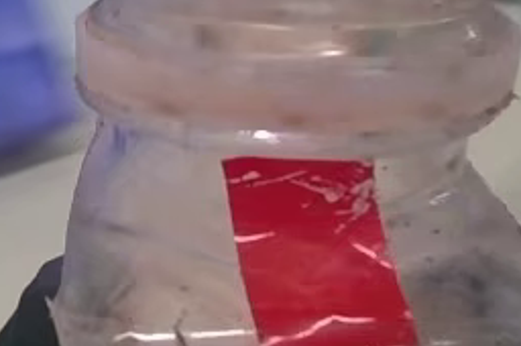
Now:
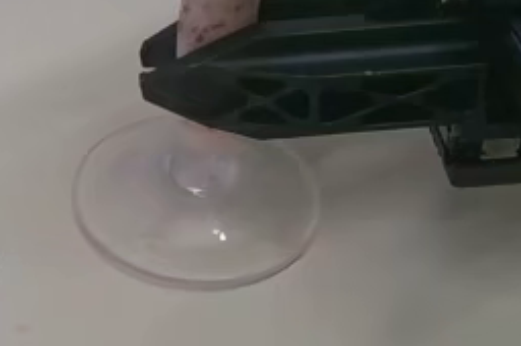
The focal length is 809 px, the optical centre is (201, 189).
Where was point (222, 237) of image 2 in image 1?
out of view
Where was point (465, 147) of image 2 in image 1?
out of view
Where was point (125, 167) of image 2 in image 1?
out of view
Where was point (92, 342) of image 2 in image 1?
out of view
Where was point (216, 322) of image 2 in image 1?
out of view
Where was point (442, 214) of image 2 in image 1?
out of view
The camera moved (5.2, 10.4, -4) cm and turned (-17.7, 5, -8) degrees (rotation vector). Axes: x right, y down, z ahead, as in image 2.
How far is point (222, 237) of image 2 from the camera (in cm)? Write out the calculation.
Match in image 1: out of view, so can't triangulate
Depth ≈ 20.7 cm
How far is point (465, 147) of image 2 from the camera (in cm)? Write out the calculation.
Match in image 1: out of view, so can't triangulate
Depth ≈ 18.3 cm
